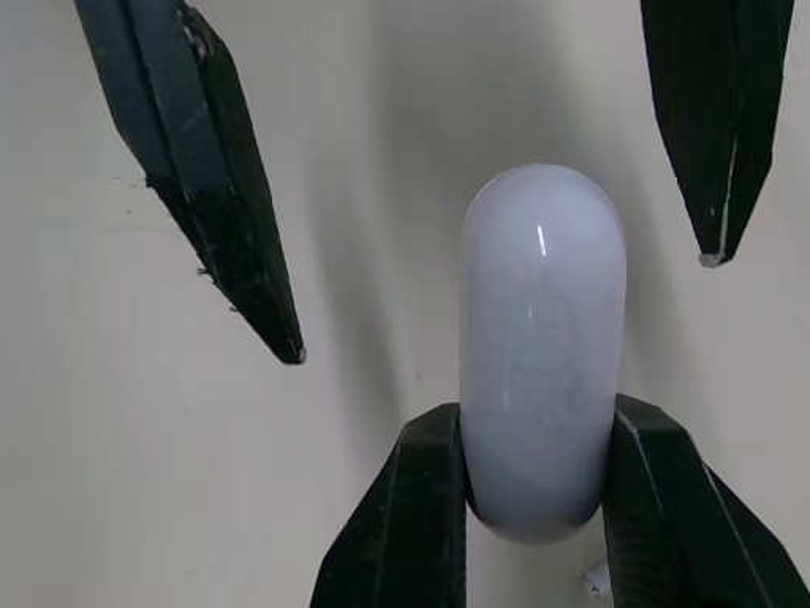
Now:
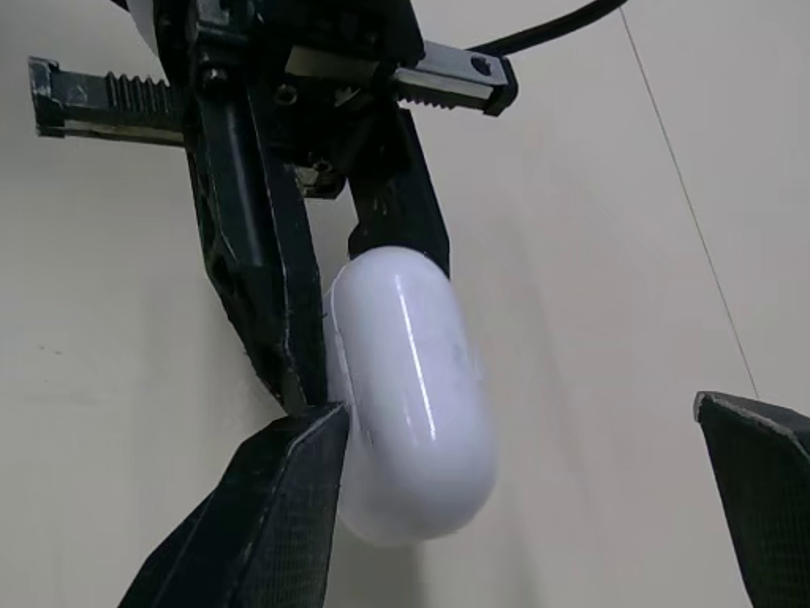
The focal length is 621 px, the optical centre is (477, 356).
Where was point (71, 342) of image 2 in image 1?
hidden
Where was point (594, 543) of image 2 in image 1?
[765, 338]
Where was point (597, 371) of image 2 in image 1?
hidden
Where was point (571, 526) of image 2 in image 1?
[736, 320]
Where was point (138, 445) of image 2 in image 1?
hidden
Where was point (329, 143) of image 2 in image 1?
out of view
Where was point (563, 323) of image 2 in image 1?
hidden
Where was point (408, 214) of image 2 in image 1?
moved
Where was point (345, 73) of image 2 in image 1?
out of view
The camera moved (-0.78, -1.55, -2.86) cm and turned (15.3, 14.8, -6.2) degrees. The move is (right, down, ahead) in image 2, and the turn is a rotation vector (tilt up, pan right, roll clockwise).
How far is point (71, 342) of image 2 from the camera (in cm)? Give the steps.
In image 1: hidden, so can't triangulate
Depth by eye ≈ 19.7 cm
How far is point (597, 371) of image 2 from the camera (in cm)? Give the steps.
In image 1: hidden, so can't triangulate
Depth by eye ≈ 28.3 cm
